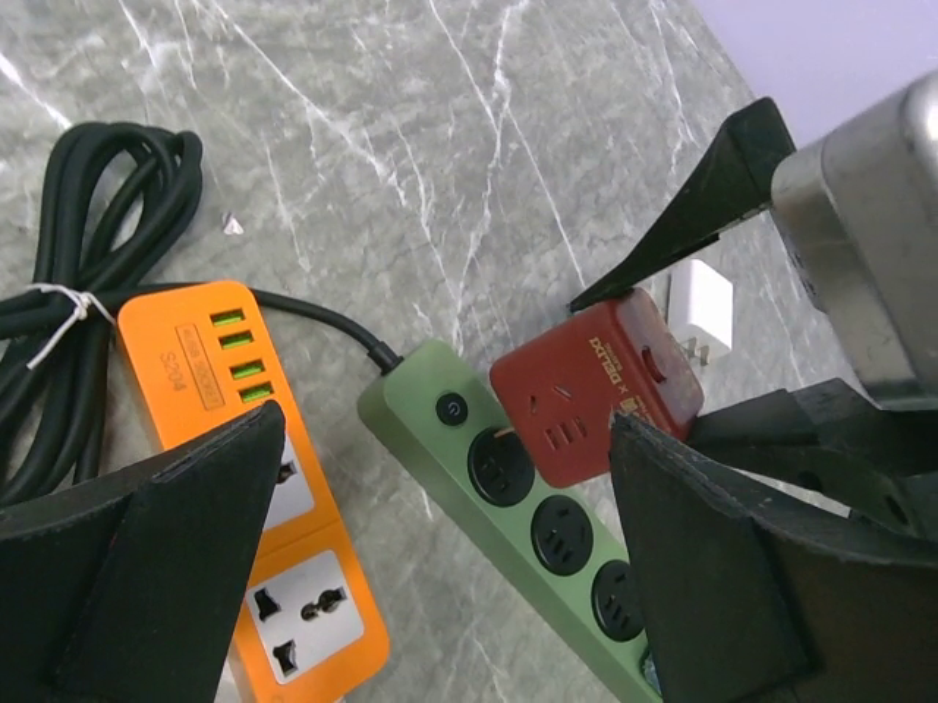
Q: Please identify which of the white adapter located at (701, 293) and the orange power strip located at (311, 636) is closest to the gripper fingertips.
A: orange power strip
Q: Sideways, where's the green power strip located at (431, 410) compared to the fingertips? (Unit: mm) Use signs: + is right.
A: -11
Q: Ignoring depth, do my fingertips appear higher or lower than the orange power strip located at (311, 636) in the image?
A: higher
